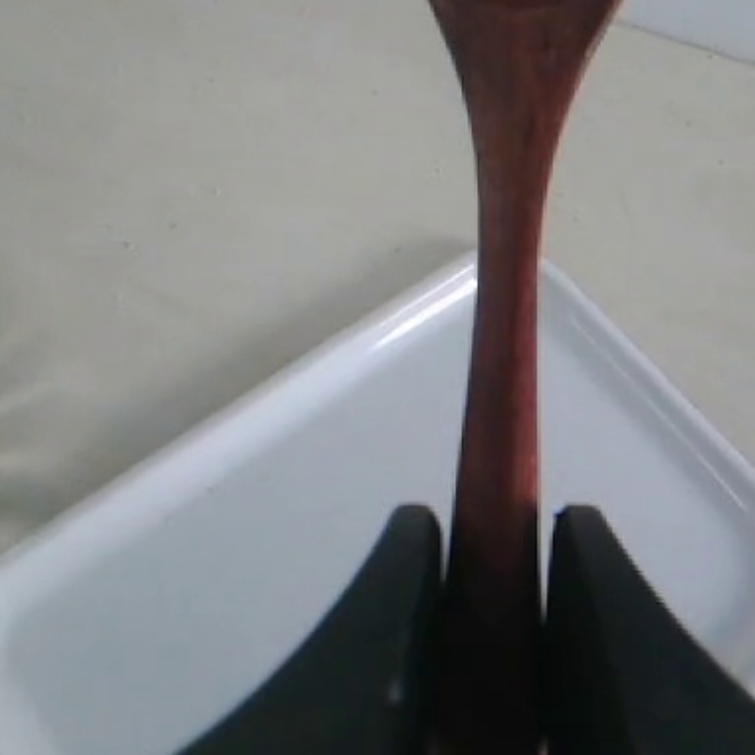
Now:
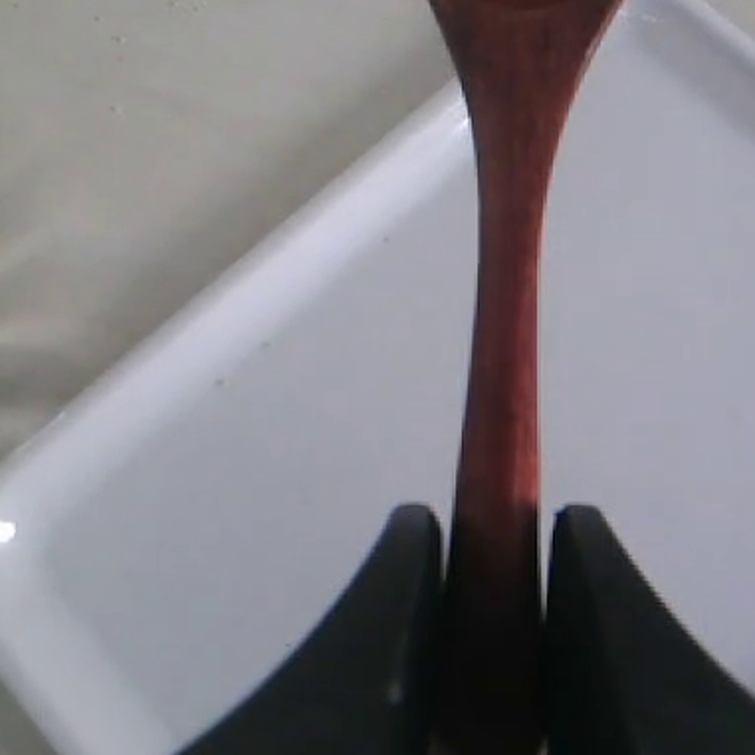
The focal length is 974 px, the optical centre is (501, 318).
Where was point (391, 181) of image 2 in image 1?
[325, 375]
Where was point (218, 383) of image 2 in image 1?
[169, 517]
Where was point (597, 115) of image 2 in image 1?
hidden
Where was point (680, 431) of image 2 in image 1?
hidden
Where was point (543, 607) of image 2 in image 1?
on the gripper
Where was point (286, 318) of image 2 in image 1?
[230, 471]
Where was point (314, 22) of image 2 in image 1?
[280, 251]
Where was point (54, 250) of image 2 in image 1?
[52, 400]
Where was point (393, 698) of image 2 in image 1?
on the gripper
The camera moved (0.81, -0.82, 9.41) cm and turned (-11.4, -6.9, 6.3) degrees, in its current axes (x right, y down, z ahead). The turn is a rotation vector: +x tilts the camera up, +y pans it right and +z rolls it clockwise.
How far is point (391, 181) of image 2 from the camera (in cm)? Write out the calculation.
Match in image 1: (325, 375)
Lens distortion: small
With the camera's turn undone = (325, 375) rotated by (11.4, 6.9, -6.3) degrees = (440, 193)
Parallax in x = 440 − 391 = 49 px
Pixels from centre = 440 − 501 = -61 px
Depth = (focal length × move right − pixels from centre × move ahead) / parallax = (974 × 0.81 − (-61) × 9.41) / 49 = (788.94 − (-574.01)) / 49 = 1362.95 / 49 = 27.8 cm
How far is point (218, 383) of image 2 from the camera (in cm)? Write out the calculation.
Match in image 1: (169, 517)
Lens distortion: small
With the camera's turn undone = (169, 517) rotated by (11.4, 6.9, -6.3) degrees = (313, 344)
Parallax in x = 313 − 218 = 95 px
Pixels from centre = 313 − 501 = -188 px
Depth = (focal length × move right − pixels from centre × move ahead) / parallax = (974 × 0.81 − (-188) × 9.41) / 95 = (788.94 − (-1769.08)) / 95 = 2558.02 / 95 = 26.9 cm
